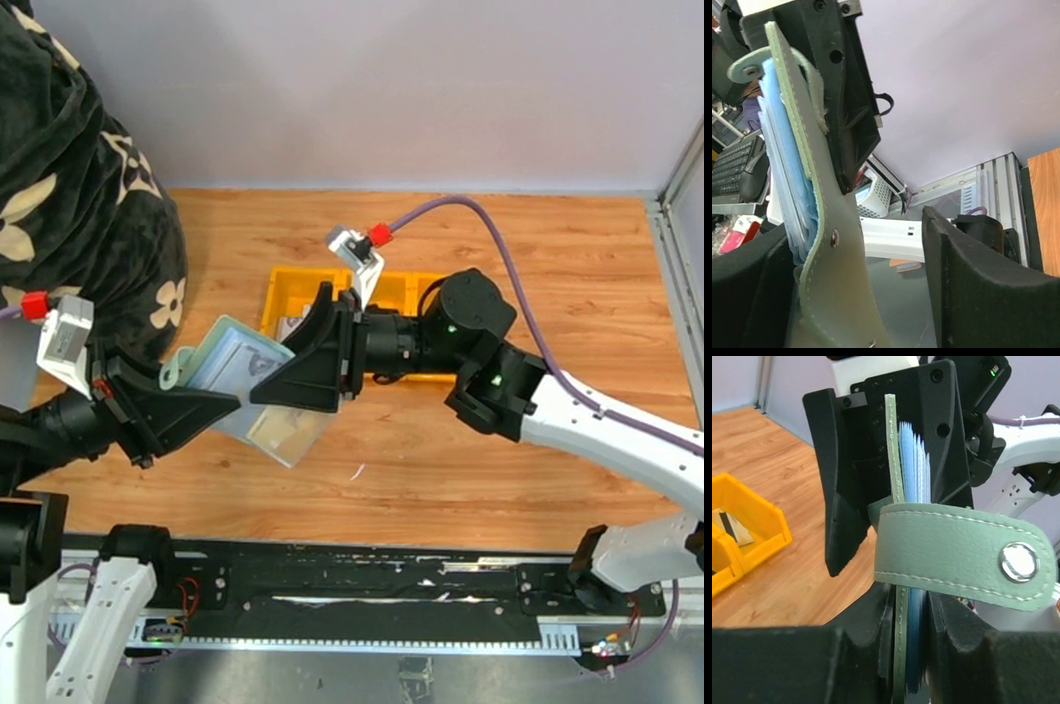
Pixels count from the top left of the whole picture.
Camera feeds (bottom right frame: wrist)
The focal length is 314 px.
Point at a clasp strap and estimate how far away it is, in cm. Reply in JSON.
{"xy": [966, 555], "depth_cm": 7.8}
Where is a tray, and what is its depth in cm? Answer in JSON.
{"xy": [760, 504], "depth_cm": 59.6}
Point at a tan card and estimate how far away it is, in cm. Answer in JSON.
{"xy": [730, 523], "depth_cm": 61.5}
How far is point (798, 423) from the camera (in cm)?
100.0
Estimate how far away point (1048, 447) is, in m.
0.438
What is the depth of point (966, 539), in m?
0.079
